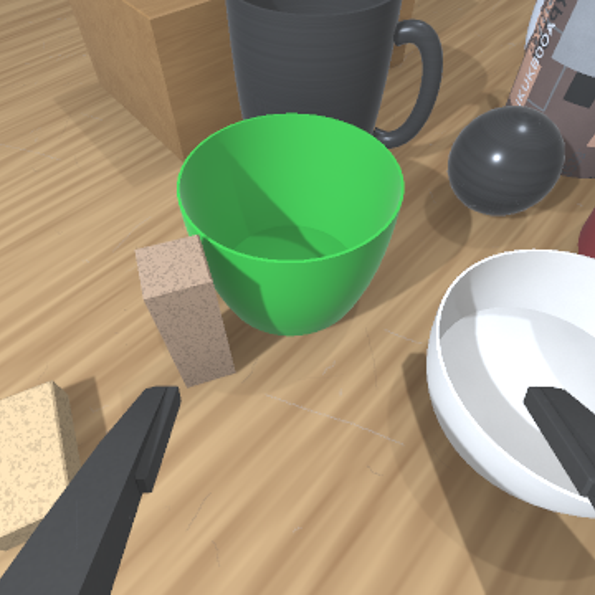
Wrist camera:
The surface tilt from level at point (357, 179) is 85°.
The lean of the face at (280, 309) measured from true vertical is 8°.
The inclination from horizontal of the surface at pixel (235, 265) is 89°.
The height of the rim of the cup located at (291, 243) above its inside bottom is 0.06 m.
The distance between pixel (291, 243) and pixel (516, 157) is 0.12 m.
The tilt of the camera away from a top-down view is 36°.
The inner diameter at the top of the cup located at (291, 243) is 0.09 m.
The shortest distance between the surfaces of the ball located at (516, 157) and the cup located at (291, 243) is 0.06 m.
